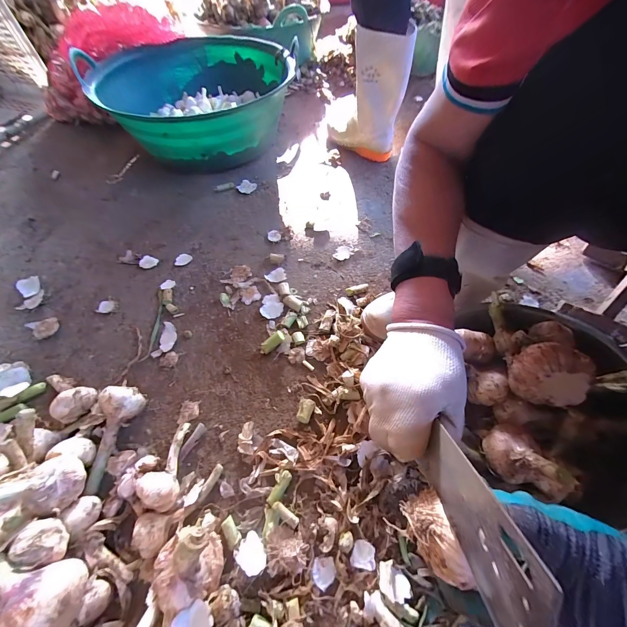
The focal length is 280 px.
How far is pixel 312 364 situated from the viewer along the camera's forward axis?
1.571 ft

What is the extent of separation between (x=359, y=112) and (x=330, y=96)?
387 mm

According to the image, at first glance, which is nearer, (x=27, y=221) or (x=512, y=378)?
(x=512, y=378)

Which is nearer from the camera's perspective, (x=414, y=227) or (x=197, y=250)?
(x=414, y=227)

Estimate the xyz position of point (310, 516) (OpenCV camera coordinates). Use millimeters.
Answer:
(-4, 268, 370)

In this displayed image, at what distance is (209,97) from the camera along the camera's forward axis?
34.43 inches

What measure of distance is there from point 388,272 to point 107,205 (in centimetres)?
72.7

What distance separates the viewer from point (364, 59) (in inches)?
24.91

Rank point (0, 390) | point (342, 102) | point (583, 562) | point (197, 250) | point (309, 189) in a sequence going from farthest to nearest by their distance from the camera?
point (342, 102) > point (309, 189) > point (197, 250) > point (0, 390) > point (583, 562)

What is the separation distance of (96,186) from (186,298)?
51.1 centimetres

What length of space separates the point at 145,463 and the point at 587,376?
0.53m

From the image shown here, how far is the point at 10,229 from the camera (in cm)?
67.9

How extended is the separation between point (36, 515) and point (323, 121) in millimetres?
1102

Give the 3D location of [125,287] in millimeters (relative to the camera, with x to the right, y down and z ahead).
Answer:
(-388, -54, 579)

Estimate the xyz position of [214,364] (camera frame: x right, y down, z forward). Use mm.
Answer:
(-172, 89, 486)

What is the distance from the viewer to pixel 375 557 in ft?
1.14

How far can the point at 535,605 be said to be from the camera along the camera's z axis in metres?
0.10

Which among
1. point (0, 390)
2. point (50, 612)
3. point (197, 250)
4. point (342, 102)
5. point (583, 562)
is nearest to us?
point (583, 562)

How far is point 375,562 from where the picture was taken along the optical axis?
13.52 inches

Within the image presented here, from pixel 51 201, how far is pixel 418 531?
3.340 ft

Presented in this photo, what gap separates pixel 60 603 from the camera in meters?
0.26

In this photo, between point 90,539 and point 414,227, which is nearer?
point 414,227

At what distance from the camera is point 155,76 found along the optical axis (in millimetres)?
868
